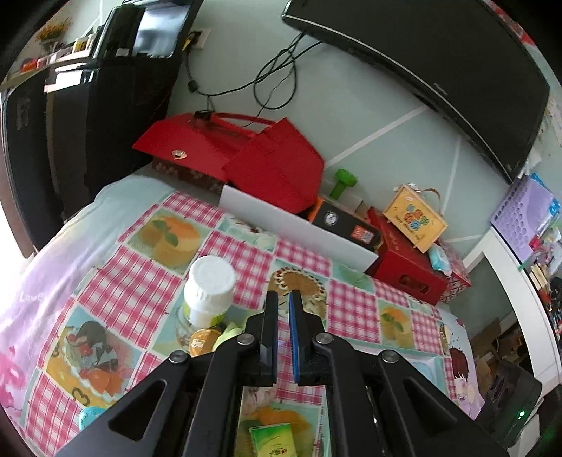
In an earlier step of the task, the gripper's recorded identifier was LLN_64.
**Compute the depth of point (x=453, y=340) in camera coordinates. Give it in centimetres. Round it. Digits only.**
43

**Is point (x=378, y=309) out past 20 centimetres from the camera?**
Yes

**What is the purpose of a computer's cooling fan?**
A cooling fan moves air through the computer to carry heat away from its components.

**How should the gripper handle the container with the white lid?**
Grip its sides gently, keeping it upright.

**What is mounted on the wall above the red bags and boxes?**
A large black flat-screen television is mounted on the wall above them.

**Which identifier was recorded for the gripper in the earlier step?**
The identifier was LLN_64.

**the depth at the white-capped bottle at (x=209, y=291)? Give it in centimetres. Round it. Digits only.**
20

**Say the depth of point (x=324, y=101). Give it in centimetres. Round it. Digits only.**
56

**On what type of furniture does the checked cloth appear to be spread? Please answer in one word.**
Table

